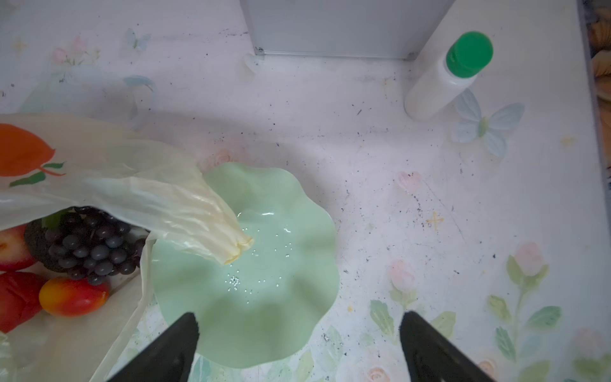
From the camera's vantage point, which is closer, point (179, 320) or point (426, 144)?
point (179, 320)

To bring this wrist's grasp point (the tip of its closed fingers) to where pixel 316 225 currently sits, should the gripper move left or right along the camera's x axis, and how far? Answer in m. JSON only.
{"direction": "right", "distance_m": 0.024}

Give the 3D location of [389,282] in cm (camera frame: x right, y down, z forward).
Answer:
(13.0, 10.9, 31.1)

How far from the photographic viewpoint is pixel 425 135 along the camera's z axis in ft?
1.071

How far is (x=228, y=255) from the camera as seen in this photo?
20.0 centimetres

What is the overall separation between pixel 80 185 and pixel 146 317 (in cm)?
22.9

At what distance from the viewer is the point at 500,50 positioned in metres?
0.334

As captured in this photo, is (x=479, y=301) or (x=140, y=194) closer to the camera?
(x=140, y=194)

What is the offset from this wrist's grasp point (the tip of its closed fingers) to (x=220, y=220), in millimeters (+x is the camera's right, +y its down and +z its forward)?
(-69, -36, 97)

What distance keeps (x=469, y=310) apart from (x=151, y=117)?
1.805 ft

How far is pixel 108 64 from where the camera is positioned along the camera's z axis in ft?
1.138

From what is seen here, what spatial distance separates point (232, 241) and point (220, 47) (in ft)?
1.019

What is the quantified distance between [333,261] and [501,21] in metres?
0.440

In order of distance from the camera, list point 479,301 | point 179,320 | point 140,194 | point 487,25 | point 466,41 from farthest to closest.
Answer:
point 487,25 > point 479,301 > point 466,41 > point 140,194 > point 179,320

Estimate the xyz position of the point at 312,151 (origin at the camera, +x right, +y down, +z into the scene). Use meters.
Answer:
(0.019, -0.073, 0.328)

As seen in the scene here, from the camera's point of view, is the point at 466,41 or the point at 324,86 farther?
the point at 324,86

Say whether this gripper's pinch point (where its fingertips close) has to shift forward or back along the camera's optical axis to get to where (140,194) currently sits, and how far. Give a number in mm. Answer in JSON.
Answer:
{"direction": "forward", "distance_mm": 85}

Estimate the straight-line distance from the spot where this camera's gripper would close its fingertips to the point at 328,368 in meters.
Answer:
0.273

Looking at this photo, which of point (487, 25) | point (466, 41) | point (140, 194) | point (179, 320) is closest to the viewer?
point (179, 320)

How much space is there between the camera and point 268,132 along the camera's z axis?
33.2 cm

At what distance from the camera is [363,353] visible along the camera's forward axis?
0.998ft

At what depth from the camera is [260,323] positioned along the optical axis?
11.48 inches

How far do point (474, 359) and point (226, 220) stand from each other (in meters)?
0.384

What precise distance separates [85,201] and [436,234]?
40.5 cm

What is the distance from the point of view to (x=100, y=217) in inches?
11.16

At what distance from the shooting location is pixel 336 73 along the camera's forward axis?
33.7 centimetres

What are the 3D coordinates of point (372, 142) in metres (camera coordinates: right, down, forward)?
(0.112, -0.086, 0.327)
